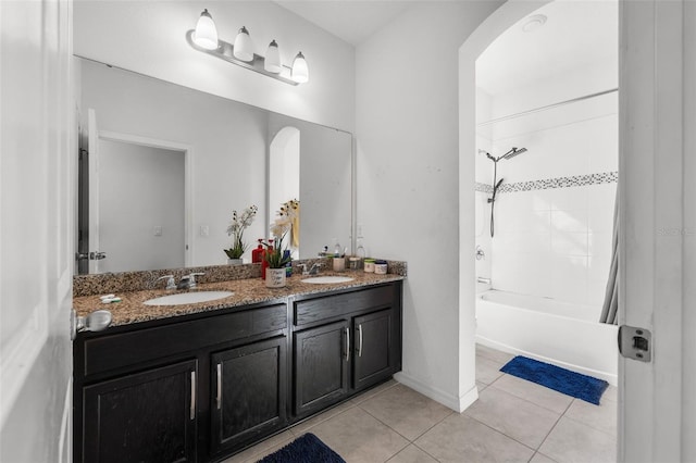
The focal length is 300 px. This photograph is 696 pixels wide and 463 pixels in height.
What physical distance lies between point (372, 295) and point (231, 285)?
0.93 metres

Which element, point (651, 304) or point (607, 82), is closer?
point (651, 304)

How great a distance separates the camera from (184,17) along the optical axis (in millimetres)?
1804

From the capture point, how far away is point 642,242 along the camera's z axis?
0.53 metres

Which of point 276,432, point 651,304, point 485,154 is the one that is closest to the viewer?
point 651,304

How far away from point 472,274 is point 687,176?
1650 mm

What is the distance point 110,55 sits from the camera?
5.24 ft

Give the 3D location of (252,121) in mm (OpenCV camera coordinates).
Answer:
(-669, -776, 2127)

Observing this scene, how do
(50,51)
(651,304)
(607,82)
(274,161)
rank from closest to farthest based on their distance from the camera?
(50,51) → (651,304) → (274,161) → (607,82)

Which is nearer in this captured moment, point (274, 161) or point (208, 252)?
point (208, 252)

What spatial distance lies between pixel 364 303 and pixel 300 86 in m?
1.72

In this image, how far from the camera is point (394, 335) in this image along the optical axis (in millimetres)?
2281

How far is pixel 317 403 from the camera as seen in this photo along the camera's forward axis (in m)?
1.81

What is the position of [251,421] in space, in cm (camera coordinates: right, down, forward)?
(-49, 97, 154)

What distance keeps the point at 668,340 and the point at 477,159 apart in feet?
11.1

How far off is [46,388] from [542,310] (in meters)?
3.82

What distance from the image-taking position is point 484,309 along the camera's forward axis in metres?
2.96

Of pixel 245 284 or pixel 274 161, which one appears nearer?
pixel 245 284

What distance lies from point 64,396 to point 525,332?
3033 millimetres

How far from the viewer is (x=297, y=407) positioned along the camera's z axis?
171 cm

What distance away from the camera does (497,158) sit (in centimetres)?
367

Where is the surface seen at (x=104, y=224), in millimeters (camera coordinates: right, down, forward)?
(-1297, -38, 1614)

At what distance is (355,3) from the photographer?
7.26ft
